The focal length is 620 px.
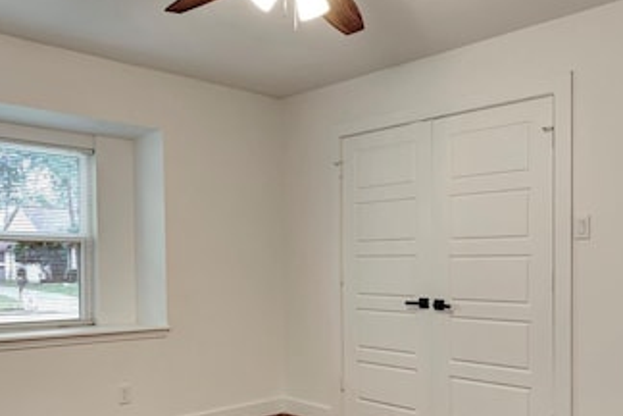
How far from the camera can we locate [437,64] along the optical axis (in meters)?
3.95

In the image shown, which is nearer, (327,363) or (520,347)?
(520,347)

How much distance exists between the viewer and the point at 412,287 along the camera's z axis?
407 centimetres

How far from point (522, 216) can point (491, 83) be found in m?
0.80

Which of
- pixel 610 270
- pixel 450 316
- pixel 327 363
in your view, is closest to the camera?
pixel 610 270

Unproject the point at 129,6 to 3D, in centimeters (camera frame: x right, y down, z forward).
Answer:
(-92, -102, 317)

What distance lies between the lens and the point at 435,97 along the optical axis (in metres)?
3.95

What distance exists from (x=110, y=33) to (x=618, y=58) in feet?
8.97

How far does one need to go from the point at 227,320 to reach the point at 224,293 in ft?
0.67

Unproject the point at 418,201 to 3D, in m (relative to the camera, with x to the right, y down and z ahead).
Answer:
(0.69, -0.04, 4.05)

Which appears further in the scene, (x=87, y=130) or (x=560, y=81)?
(x=87, y=130)

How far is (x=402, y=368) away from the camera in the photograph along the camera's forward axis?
412cm

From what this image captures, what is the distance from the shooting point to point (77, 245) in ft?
14.4

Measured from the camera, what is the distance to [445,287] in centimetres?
386

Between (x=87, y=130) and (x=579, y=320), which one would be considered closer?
(x=579, y=320)

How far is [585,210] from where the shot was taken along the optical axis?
3255mm

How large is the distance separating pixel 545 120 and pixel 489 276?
3.07ft

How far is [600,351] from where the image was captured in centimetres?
317

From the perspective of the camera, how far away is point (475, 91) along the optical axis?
3736 mm

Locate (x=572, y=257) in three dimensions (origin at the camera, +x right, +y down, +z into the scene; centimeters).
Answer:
(137, 26, 329)

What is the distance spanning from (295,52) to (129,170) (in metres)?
1.57

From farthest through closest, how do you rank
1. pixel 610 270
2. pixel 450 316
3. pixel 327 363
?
pixel 327 363, pixel 450 316, pixel 610 270

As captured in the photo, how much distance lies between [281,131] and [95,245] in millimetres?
1694
